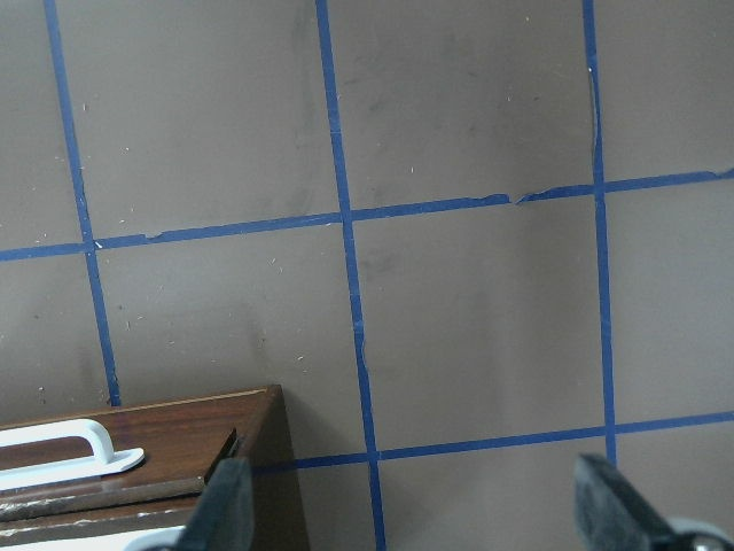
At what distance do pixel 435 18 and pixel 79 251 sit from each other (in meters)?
0.391

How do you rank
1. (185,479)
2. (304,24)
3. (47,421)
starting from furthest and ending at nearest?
(47,421) > (304,24) > (185,479)

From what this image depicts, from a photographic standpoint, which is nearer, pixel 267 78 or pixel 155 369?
pixel 267 78

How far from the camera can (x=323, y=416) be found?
52.4 centimetres

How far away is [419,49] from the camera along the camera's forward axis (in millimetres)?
477

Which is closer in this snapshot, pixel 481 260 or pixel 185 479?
pixel 185 479

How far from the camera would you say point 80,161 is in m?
0.489

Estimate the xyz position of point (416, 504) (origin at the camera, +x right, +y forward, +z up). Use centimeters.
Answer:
(4.9, 53.7, -22.9)

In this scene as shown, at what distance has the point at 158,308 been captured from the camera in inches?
20.01

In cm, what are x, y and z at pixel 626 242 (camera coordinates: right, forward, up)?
(24.3, 50.1, 3.3)

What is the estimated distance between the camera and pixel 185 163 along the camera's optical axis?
1.608 feet

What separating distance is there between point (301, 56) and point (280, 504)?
39.4 centimetres

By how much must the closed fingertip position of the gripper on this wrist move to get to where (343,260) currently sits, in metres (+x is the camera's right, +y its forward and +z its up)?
(-0.036, 0.342, 0.074)

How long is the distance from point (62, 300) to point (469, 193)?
0.399m

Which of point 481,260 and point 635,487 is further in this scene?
point 635,487

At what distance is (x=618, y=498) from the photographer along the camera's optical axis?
12.0 cm

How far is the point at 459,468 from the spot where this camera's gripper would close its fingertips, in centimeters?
40.2

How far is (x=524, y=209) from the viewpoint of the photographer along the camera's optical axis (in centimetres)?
49.7

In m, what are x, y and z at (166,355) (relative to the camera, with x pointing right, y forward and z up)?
(-0.195, 0.514, -0.075)

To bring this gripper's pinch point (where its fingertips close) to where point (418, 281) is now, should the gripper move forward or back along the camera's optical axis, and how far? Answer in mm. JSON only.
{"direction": "forward", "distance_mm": 345}

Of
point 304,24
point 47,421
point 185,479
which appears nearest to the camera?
point 185,479

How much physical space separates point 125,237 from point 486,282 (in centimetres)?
34.3

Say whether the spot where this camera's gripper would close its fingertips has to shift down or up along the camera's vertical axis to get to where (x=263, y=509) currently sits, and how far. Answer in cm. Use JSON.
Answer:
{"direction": "down", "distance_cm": 11.9}

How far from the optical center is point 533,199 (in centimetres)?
49.5

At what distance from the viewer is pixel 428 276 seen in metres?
0.505

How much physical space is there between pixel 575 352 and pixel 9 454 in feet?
1.631

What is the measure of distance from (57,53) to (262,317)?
30.0 cm
